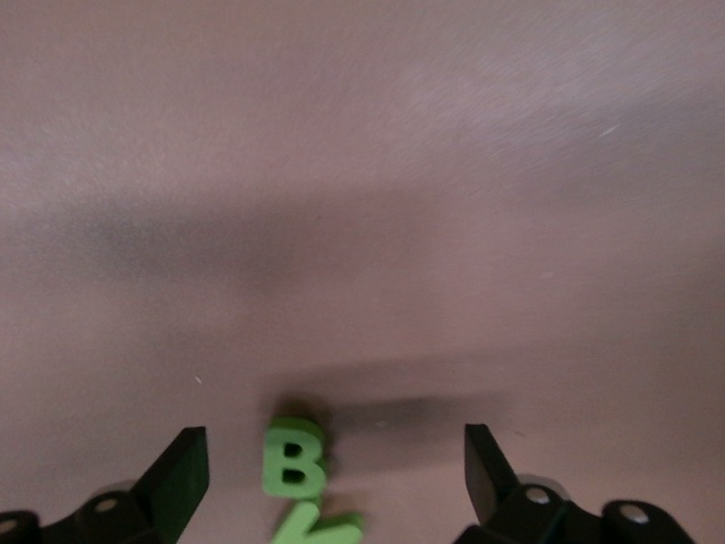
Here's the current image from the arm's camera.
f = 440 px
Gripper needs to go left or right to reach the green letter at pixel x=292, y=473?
left

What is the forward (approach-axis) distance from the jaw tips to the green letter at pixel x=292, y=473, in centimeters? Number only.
1.1

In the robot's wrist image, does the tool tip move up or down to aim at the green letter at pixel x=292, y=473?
down

